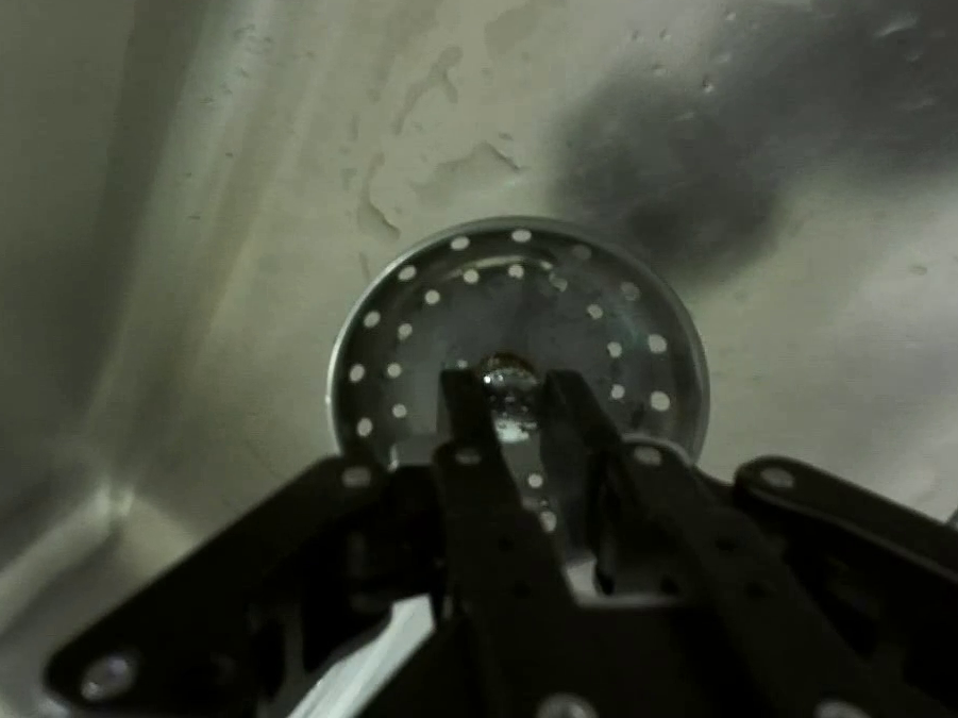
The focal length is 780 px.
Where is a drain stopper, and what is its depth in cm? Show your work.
Pixel: (504, 320)
Edges: (336, 346), (695, 332)
Apparent size = sqrt((695 - 336)^2 + (346 - 332)^2) = 359 px
Physical size: about 7.9 cm
Depth = focal length * physical size / apparent size = 780 * 7.9 / 359 = 17.2 cm
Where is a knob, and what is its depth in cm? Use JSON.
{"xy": [513, 391], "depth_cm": 16.8}
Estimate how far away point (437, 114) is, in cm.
20.6
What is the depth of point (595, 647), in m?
0.078
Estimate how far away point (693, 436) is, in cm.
16.7
